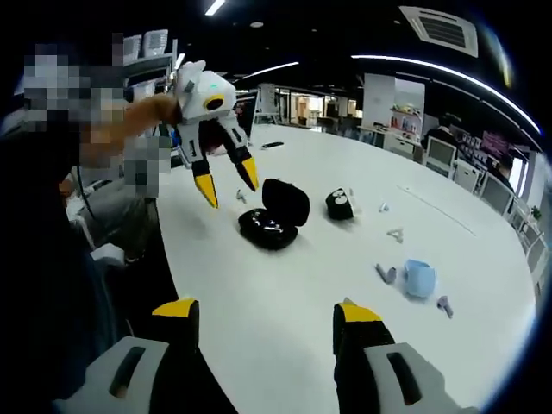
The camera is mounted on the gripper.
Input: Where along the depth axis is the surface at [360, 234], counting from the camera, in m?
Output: 0.26 m
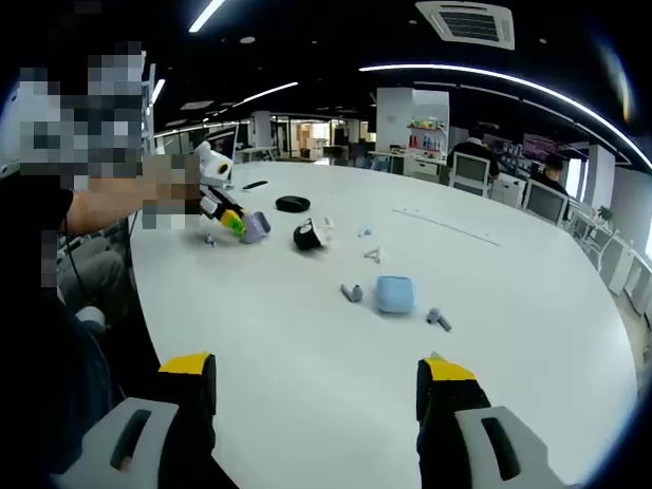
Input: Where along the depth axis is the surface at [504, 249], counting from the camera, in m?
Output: 0.38 m
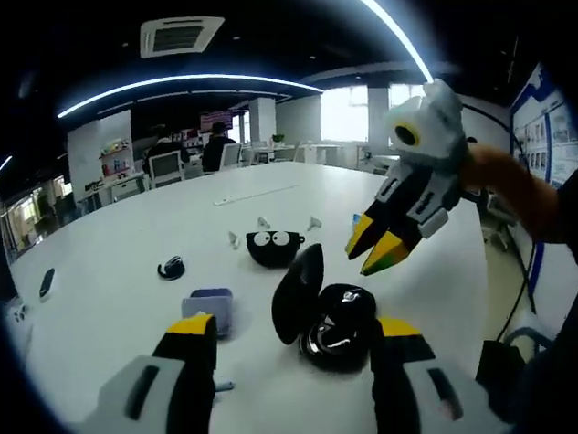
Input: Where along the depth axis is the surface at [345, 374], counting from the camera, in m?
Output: 0.11 m
